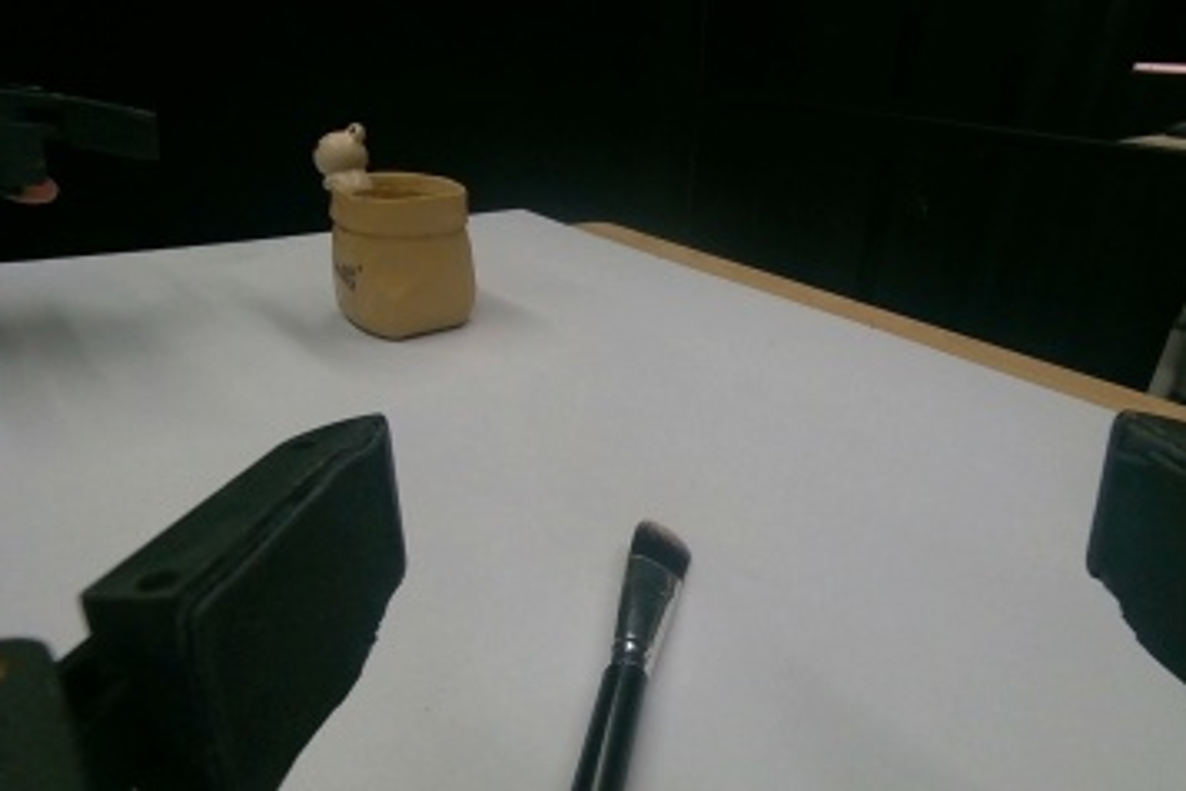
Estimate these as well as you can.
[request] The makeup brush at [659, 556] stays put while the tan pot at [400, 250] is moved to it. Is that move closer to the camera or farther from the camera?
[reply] closer
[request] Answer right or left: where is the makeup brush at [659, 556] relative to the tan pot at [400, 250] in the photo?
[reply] right
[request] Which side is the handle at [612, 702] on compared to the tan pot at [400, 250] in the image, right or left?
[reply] right
